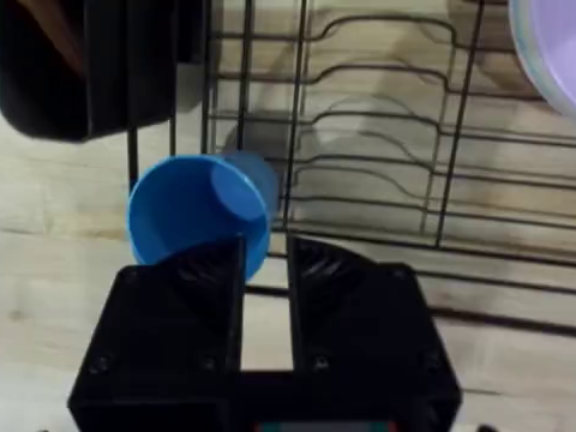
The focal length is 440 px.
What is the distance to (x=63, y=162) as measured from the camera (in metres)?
0.35

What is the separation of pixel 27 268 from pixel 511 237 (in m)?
0.40

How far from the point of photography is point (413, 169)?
32.5 cm

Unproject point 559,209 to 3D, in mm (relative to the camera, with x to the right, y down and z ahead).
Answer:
(191, -5, 322)

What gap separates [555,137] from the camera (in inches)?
12.14

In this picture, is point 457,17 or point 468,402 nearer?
point 457,17

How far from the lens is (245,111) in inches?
12.63

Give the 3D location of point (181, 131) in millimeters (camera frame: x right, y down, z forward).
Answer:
(-82, -65, 332)

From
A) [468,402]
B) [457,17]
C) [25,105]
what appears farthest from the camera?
[468,402]

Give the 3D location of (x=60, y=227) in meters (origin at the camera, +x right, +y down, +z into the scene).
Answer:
(-0.195, 0.010, 0.364)

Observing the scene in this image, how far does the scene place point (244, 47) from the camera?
0.31 m

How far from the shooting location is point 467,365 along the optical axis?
1.201 ft

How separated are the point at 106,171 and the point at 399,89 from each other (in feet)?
0.76

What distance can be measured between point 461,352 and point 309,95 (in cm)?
23.6

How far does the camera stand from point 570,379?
36.1cm

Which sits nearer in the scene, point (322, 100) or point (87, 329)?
point (322, 100)

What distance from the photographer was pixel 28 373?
413 millimetres

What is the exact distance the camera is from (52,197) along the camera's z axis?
1.172 feet

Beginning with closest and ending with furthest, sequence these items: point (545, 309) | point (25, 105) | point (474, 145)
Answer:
point (25, 105), point (474, 145), point (545, 309)

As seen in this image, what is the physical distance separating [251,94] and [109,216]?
6.15 inches

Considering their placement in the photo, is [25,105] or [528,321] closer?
[25,105]

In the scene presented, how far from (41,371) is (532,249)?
440 mm

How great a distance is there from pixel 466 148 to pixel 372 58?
91 mm
